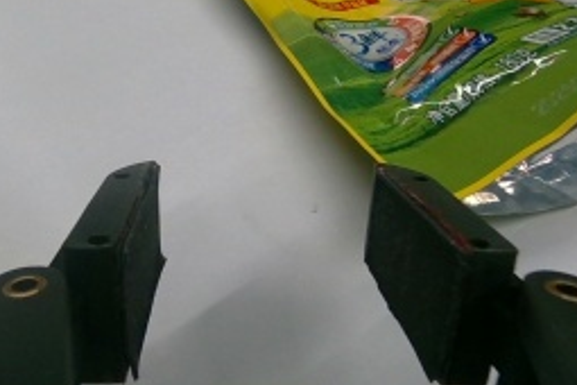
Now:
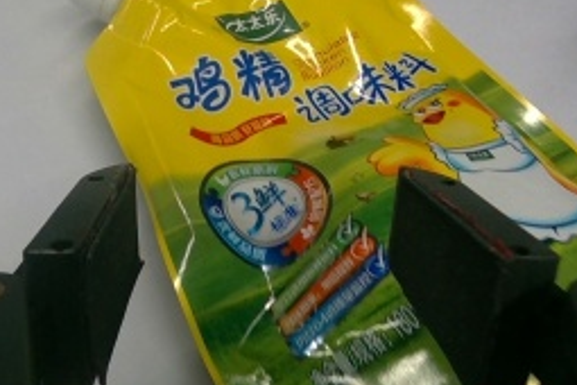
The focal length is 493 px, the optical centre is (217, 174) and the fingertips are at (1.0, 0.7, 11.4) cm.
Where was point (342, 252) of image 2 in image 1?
[446, 44]
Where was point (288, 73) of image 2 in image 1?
out of view
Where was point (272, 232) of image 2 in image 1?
[378, 54]
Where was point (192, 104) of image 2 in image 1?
out of view
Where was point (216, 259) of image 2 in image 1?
[333, 59]
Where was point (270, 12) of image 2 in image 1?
out of view
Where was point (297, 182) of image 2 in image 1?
[397, 26]
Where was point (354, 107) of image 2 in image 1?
out of view
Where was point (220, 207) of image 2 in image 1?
[332, 36]
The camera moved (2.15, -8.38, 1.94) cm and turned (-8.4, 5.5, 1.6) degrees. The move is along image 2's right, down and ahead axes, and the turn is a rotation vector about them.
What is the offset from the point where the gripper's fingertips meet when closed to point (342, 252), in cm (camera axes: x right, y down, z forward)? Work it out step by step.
In image 1: (446, 44)
Lens distortion: small
Without the rotation = (446, 44) rotated by (8.4, -5.5, -1.6) degrees = (396, -36)
Shift in y = -36 - 252 = -288 px
Pixels from centre = -36 - 174 = -210 px
Depth = (focal length * move down - pixels from centre * move ahead) / shift = (493 * (-8.38) - (-210) * 1.94) / (-288) = (-4131.34 - (-407.4)) / (-288) = -3723.94 / (-288) = 12.9 cm
Right of the camera = (x - centre x) * depth / focal length = (342 - 217) * 12.9 / 493 = 3.3 cm
Down from the camera = (y - centre y) * depth / focal length = (252 - 174) * 12.9 / 493 = 2.0 cm
Offset = (right, down, depth) - fingertips = (3.3, 2.0, 12.9) - (1.0, 0.7, 11.4) = (2.3, 1.3, 1.5) cm
Between the fingers? maybe
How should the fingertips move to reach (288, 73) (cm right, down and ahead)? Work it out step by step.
In image 1: out of view, so can't triangulate
Estimated depth ~ 18.7 cm
Right of the camera = (x - centre x) * depth / focal length = (288 - 217) * 18.7 / 493 = 2.7 cm
Down from the camera = (y - centre y) * depth / focal length = (73 - 174) * 18.7 / 493 = -3.8 cm
Offset = (right, down, depth) - fingertips = (2.7, -3.8, 18.7) - (1.0, 0.7, 11.4) = (1.7, -4.5, 7.3) cm
Between the fingers? no
